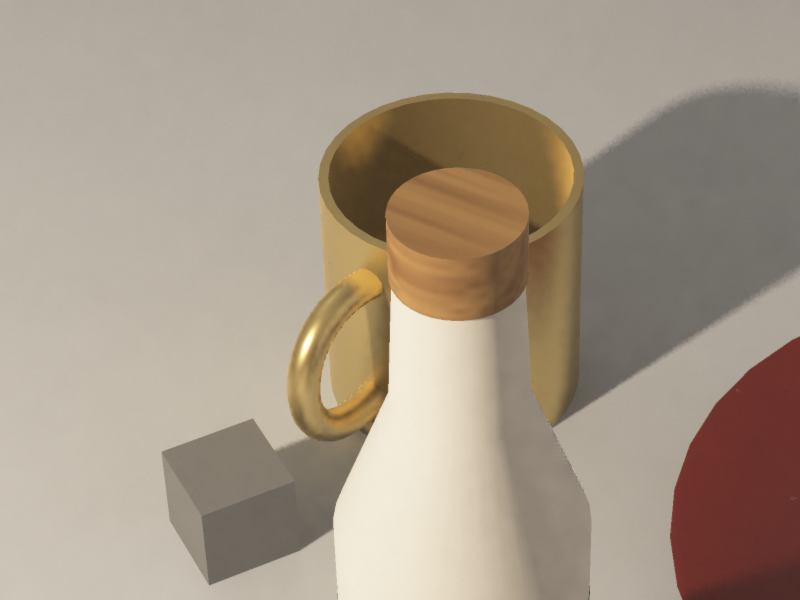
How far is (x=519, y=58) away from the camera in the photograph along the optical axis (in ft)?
3.225

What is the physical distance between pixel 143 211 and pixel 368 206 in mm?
110

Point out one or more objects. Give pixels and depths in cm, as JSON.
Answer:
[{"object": "cube", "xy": [231, 501], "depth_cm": 77.7}]

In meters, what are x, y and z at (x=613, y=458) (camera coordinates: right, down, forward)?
(0.066, 0.049, 0.828)

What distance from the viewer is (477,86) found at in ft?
3.185

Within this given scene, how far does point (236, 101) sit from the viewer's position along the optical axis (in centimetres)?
96.8

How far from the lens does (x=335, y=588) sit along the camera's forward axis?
791mm

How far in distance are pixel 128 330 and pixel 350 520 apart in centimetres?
28.2

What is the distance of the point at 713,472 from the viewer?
79.7cm

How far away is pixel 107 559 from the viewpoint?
0.802m

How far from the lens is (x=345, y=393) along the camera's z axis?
83.7cm

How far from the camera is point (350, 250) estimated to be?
790 mm

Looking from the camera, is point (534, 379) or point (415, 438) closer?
point (415, 438)

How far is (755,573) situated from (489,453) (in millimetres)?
212

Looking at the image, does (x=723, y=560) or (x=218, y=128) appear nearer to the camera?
(x=723, y=560)

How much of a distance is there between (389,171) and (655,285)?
4.11 inches

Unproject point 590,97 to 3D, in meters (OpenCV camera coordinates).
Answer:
(0.069, -0.073, 0.964)

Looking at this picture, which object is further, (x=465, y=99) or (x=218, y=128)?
(x=218, y=128)
